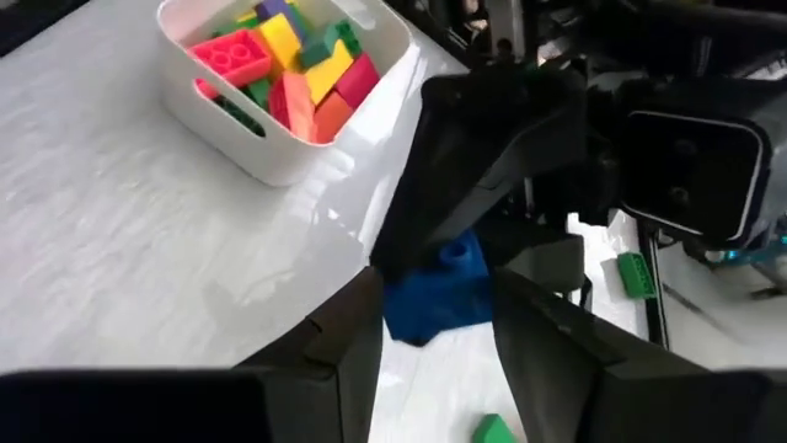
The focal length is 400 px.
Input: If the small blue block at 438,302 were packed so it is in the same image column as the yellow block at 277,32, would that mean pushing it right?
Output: no
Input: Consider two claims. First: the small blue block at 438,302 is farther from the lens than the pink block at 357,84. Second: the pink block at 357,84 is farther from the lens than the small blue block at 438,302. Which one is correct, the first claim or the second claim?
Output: the second claim
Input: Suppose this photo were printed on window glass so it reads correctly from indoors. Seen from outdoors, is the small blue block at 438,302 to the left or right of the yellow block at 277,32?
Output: left
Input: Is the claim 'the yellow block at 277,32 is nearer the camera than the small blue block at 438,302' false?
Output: yes
